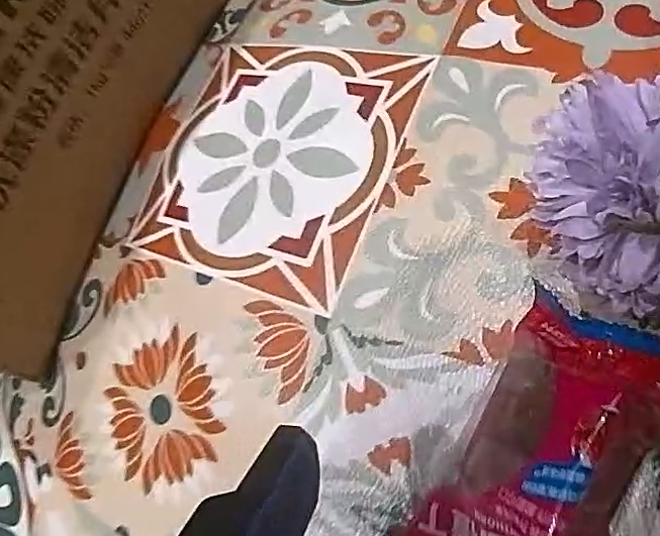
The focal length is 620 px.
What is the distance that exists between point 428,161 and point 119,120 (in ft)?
0.415

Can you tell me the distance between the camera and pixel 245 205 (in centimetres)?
20.7

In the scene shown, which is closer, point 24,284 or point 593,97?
point 593,97

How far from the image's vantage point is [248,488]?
0.323 feet

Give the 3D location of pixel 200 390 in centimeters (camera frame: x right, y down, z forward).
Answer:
(-4.1, 3.7, 18.9)

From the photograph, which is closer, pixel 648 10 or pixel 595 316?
pixel 595 316

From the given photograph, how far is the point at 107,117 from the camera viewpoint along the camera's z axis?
0.226m

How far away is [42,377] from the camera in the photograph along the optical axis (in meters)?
0.231

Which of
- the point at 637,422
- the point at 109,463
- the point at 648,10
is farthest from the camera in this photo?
the point at 109,463

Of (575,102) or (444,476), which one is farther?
(444,476)

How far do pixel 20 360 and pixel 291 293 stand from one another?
0.376 feet

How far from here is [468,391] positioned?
0.494ft

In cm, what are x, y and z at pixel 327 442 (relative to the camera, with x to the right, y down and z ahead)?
(-0.2, 4.7, 16.4)

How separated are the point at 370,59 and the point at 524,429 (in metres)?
0.139

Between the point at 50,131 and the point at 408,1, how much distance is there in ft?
0.450

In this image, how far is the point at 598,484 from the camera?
10.4 centimetres

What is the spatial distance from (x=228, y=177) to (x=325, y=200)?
4.3 cm

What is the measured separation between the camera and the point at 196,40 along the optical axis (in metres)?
0.252

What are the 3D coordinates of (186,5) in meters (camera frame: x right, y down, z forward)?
(-0.065, -0.107, 0.241)

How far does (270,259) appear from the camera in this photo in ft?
0.637

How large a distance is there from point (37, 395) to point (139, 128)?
0.370ft

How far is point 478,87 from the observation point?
0.181 metres

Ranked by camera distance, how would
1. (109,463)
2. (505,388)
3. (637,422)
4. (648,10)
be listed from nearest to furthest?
(637,422) < (505,388) < (648,10) < (109,463)
